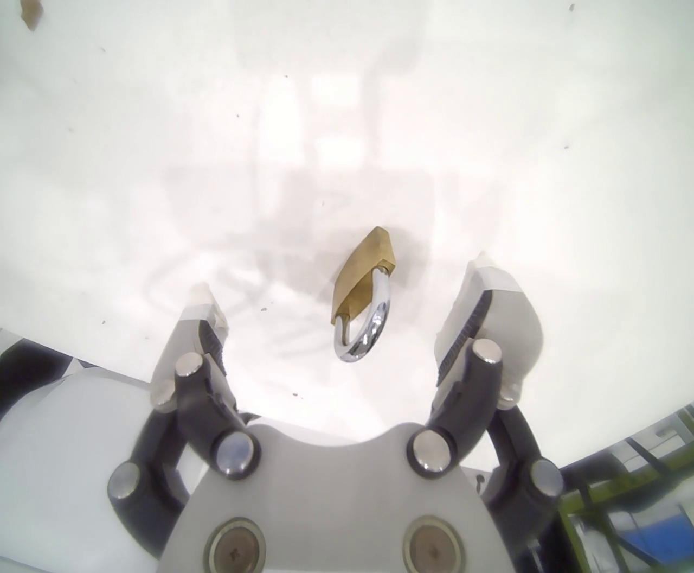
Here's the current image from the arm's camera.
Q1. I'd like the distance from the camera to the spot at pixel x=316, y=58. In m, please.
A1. about 0.093 m

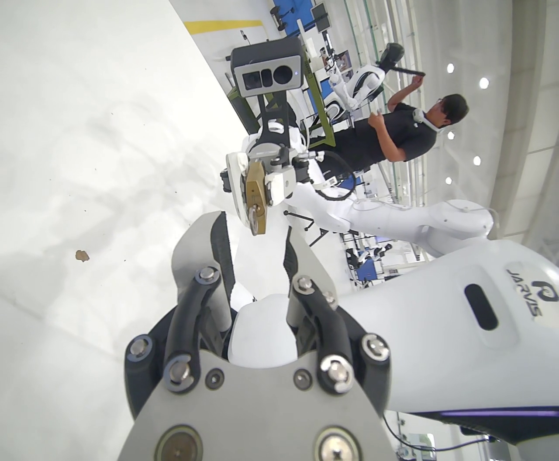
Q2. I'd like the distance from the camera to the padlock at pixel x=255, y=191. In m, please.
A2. about 0.139 m

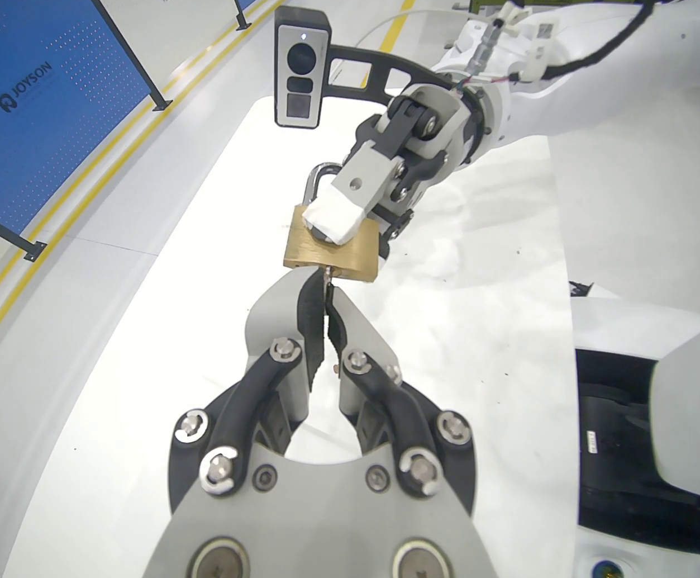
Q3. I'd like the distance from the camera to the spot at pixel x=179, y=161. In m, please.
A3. about 1.583 m

